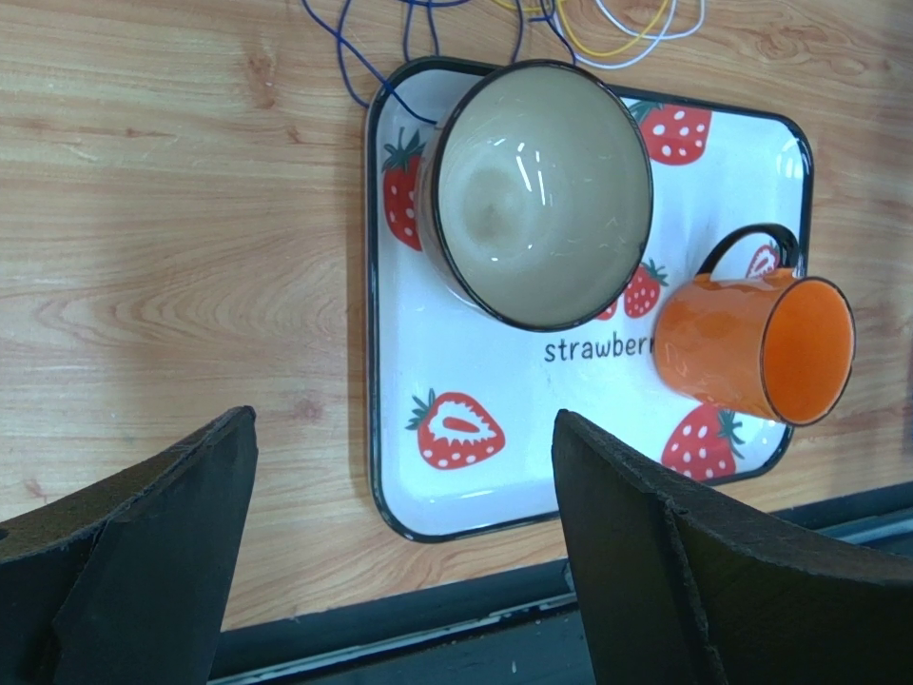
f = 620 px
Measured left/right from the fingertips, the orange mug sits 0.199 meters right.
The separation between the fingertips and the tray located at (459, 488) measures 0.234 meters.
Along where the gripper points, the separation between its tips and the orange mug is 0.153 meters.
